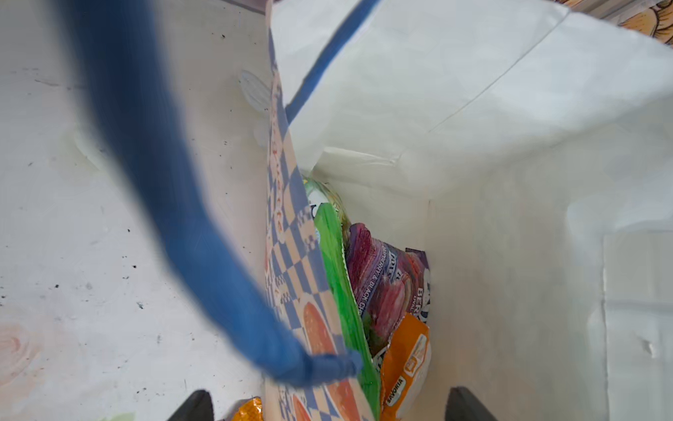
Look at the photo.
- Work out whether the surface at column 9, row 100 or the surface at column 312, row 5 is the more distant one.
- The surface at column 9, row 100
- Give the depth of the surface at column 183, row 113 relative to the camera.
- 12.8 inches
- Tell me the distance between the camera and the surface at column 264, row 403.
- 12.0 inches
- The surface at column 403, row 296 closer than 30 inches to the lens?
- Yes
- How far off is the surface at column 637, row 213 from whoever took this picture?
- 6.9 inches
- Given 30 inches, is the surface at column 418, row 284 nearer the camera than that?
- Yes
